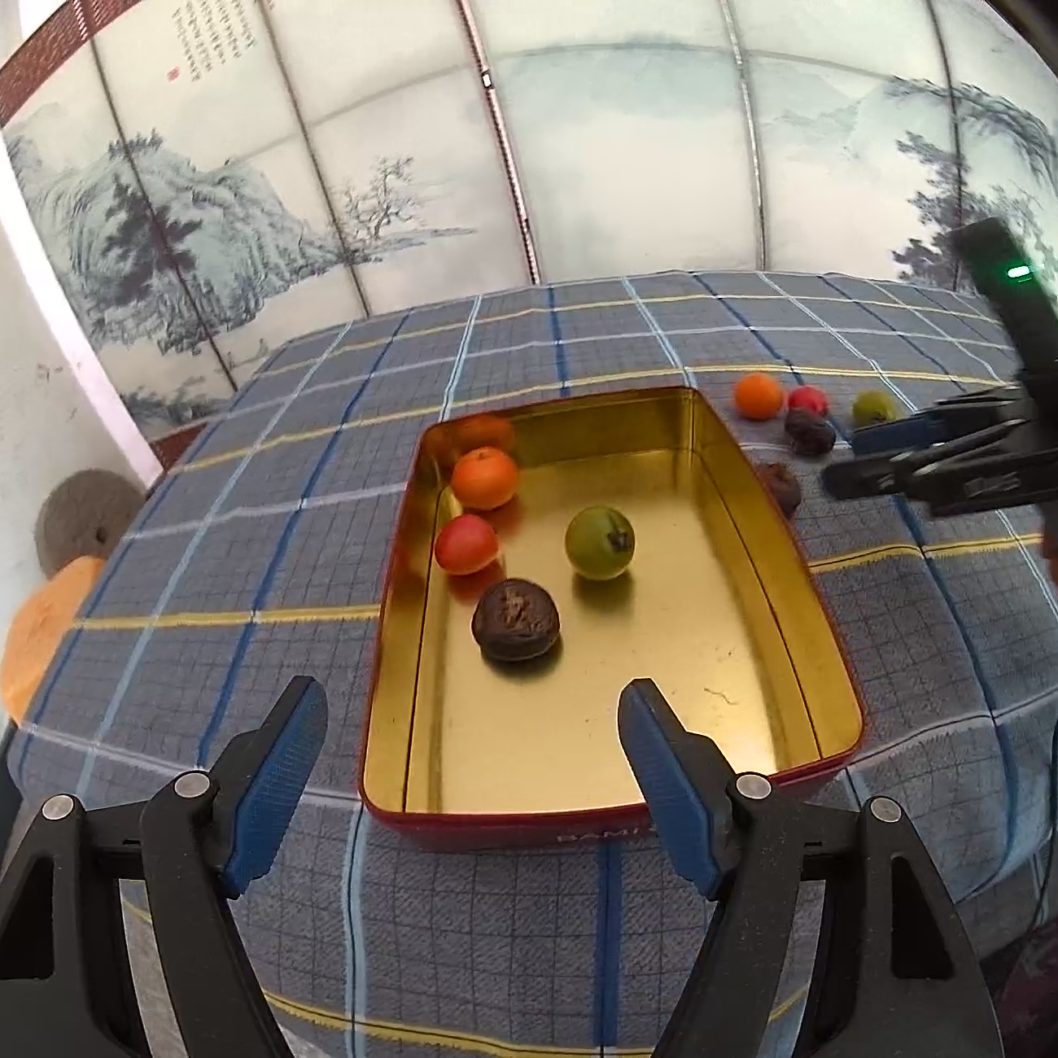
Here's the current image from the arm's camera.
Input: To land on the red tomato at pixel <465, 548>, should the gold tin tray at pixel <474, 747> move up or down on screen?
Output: Up.
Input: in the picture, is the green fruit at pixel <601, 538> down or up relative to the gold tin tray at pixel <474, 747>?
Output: Up.
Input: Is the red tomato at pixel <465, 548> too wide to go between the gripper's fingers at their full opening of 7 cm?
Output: No.
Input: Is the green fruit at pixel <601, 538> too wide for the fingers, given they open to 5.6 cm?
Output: No.
